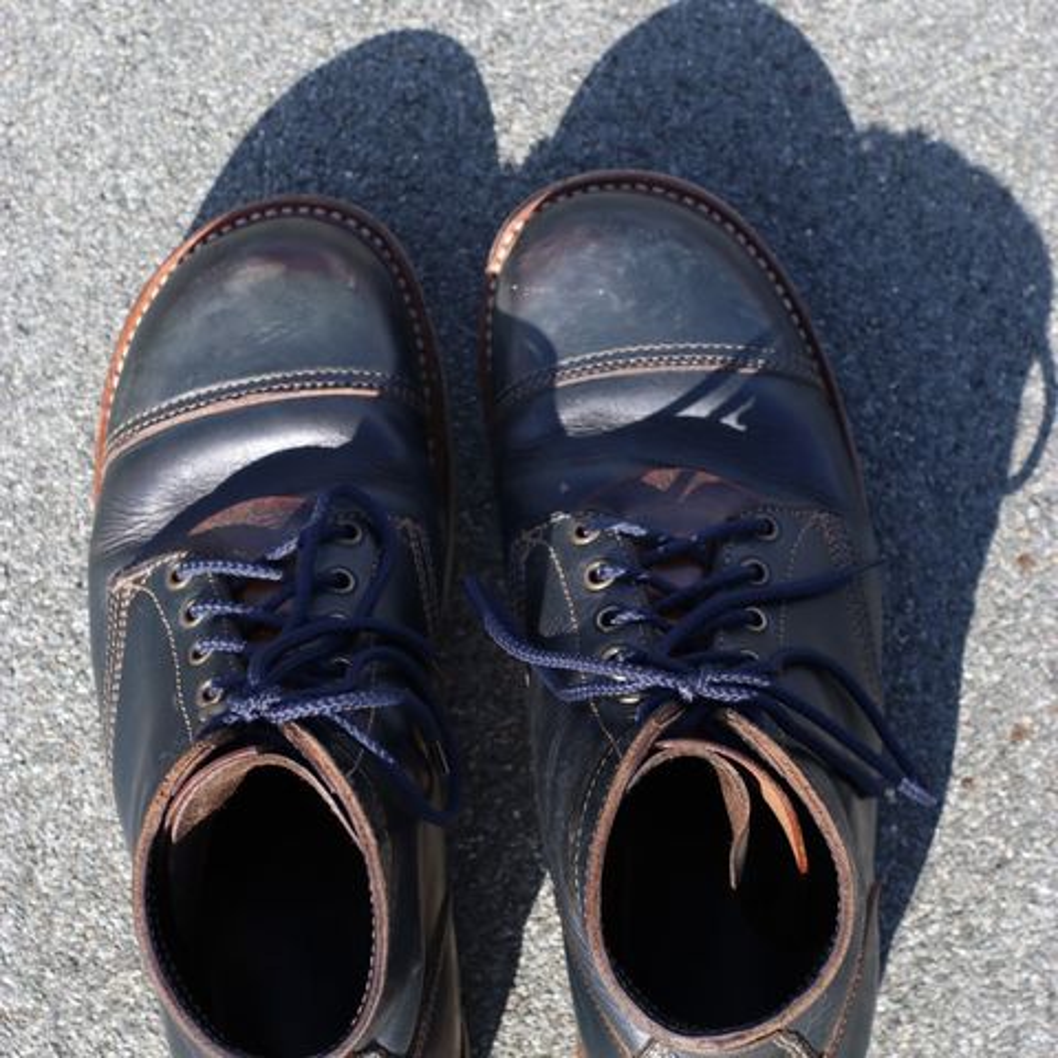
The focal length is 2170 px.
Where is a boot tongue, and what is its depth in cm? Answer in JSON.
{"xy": [228, 785], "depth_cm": 63.0}
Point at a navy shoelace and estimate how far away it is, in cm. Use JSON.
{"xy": [706, 662], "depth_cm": 63.9}
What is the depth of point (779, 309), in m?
0.722
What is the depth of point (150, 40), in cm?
76.5
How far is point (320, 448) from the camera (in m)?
0.706
